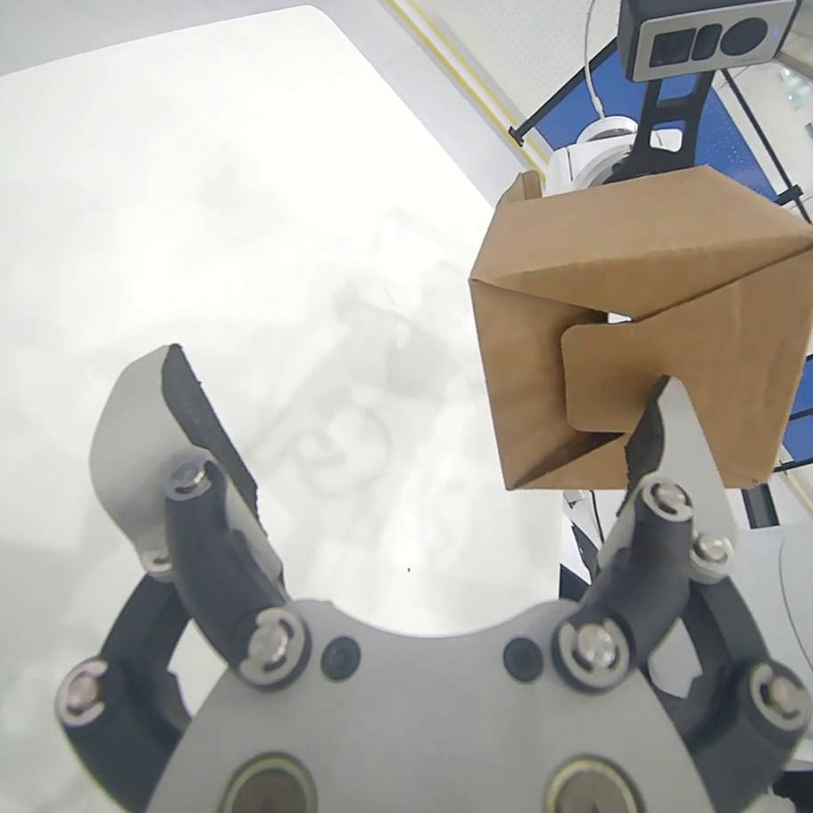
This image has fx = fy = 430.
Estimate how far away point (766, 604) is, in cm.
39.7
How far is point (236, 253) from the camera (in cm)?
31.6
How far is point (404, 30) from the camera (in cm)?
240.7
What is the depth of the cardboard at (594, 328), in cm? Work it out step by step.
Actual size ≈ 8.6 cm
Edges: (476, 330), (811, 325)
Apparent size = sqrt((811 - 476)^2 + (330 - 325)^2) = 335 px
Distance = focal length * actual size / apparent size = 430 * 8.6 / 335 = 11.0 cm
